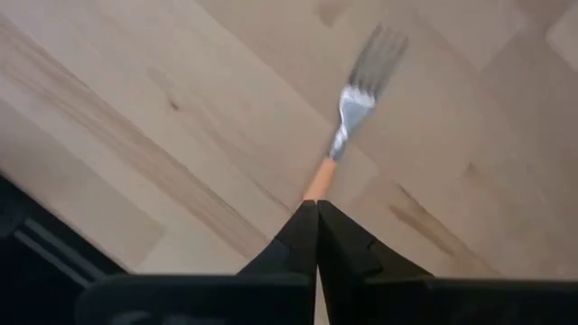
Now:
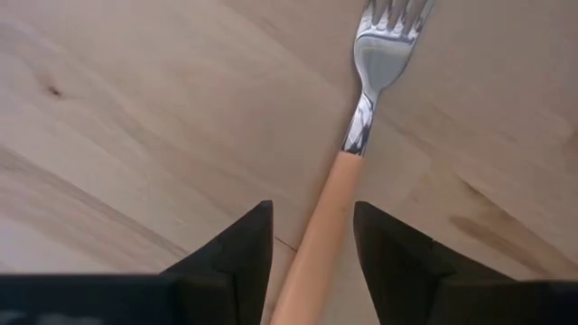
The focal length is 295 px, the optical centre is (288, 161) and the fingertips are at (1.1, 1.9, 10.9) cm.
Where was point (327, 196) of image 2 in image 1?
[315, 182]
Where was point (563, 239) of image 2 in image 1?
[461, 232]
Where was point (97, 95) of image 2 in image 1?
[197, 110]
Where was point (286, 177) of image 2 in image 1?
[293, 168]
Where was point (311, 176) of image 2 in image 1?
[307, 169]
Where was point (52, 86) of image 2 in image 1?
[173, 101]
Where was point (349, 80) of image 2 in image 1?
[335, 115]
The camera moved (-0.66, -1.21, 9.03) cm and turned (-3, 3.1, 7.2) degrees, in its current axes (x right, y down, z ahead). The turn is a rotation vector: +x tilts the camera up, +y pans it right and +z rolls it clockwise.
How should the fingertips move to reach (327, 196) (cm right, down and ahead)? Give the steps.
Match in image 1: (315, 182)
Lens distortion: small
Without the rotation = (315, 182) rotated by (3, -3.1, -7.2) degrees = (300, 164)
Parallax in y = 164 - 196 = -32 px
Pixels from centre = 164 - 161 = 3 px
Depth = (focal length * move down - pixels from centre * move ahead) / parallax = (295 * (-1.21) - 3 * 9.03) / (-32) = (-356.95 - 27.09) / (-32) = -384.04 / (-32) = 12.0 cm
Right of the camera = (x - centre x) * depth / focal length = (327 - 288) * 12.0 / 295 = 1.6 cm
Down from the camera = (y - centre y) * depth / focal length = (196 - 161) * 12.0 / 295 = 1.4 cm
From the fingertips = (right, down, depth) - fingertips = (1.6, 1.4, 12.0) - (1.1, 1.9, 10.9) = (0.5, -0.5, 1.1) cm
Between the fingers? maybe
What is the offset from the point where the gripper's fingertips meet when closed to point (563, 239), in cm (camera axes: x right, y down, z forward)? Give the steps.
Match in image 1: (461, 232)
Lens distortion: small
Without the rotation = (461, 232) rotated by (3, -3.1, -7.2) degrees = (445, 194)
Parallax in x = 445 - 563 = -118 px
Pixels from centre = 445 - 288 = 157 px
Depth = (focal length * move right - pixels from centre * move ahead) / parallax = (295 * (-0.66) - 157 * 9.03) / (-118) = (-194.7 - 1417.71) / (-118) = -1612.41 / (-118) = 13.7 cm
Right of the camera: about 12.9 cm
Down from the camera: about 3.7 cm
From the fingertips = (right, down, depth) - fingertips = (12.9, 3.7, 13.7) - (1.1, 1.9, 10.9) = (11.8, 1.8, 2.8) cm
Between the fingers? no
